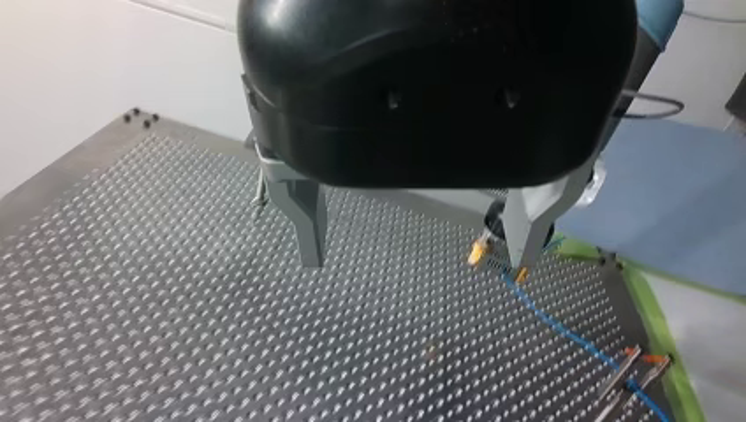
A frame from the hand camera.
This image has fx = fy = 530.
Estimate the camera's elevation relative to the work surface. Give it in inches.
16.0

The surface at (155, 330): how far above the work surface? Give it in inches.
0.0

